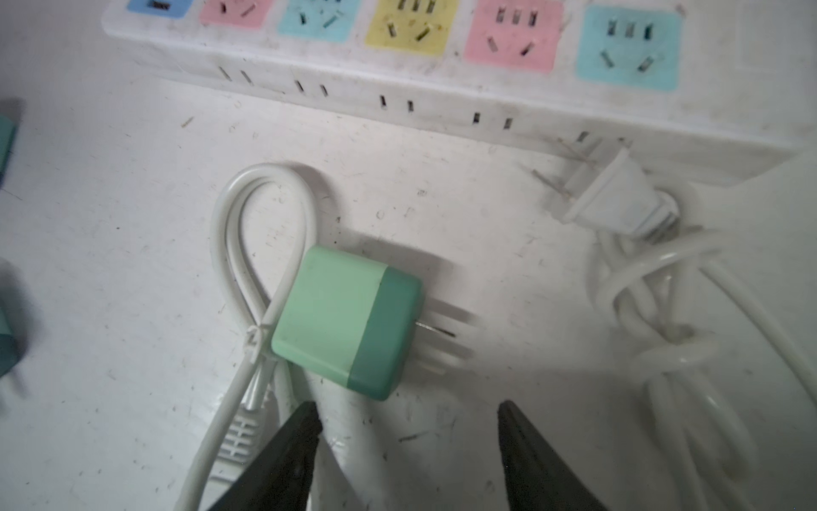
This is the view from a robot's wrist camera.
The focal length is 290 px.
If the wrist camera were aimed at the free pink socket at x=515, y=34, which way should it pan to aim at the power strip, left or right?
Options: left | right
right
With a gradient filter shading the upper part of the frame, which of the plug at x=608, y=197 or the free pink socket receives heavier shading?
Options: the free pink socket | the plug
the free pink socket
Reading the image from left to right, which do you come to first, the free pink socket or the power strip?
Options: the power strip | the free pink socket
the free pink socket
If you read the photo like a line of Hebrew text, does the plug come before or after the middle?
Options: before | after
before
